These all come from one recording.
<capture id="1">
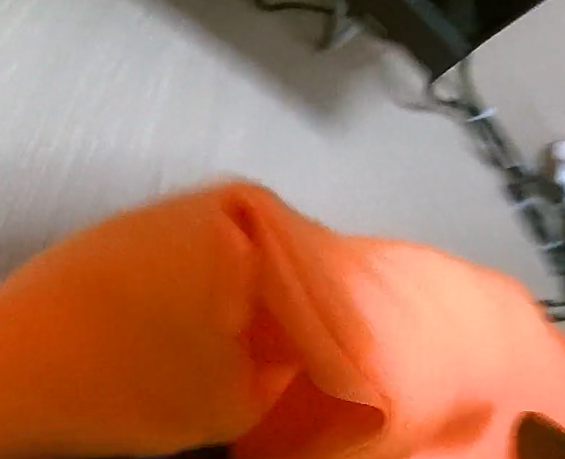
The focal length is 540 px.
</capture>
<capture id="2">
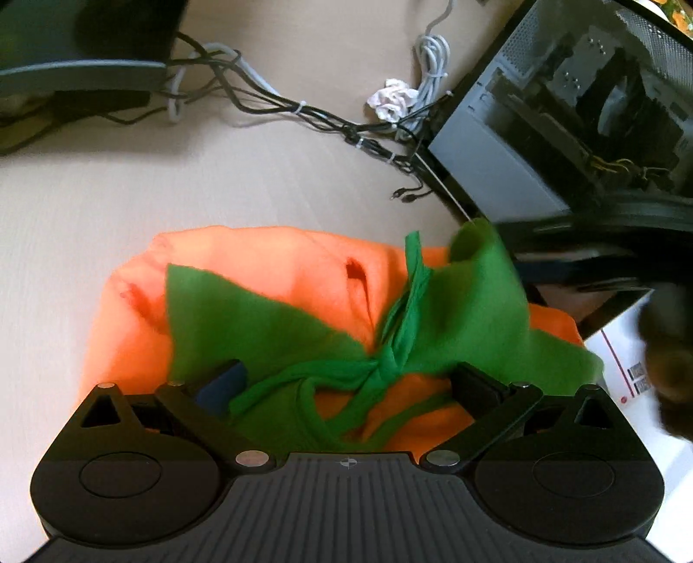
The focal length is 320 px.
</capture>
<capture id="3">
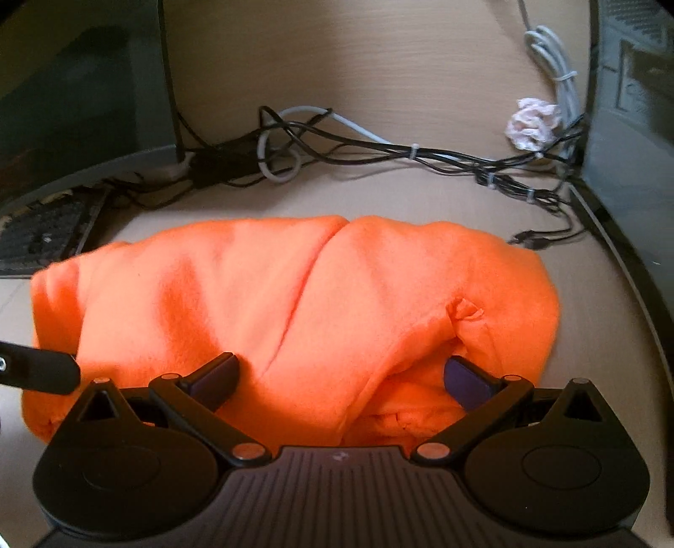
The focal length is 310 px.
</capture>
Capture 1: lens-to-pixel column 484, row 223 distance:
40 cm
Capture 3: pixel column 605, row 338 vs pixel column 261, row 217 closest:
Pixel column 605, row 338
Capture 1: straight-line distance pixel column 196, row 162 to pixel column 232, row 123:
4 cm
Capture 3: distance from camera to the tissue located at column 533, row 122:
28 cm
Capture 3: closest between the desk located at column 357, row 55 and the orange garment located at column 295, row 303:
The orange garment
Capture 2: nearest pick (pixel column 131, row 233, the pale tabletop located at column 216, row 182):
Pixel column 131, row 233
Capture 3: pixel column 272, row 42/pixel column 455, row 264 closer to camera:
Pixel column 455, row 264
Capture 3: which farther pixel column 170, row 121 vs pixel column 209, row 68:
Pixel column 209, row 68
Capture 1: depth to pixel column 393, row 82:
39 cm
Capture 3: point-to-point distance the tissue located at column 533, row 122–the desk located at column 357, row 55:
22 cm
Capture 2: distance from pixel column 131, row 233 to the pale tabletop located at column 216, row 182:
9 cm
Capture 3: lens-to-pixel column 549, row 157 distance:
29 cm
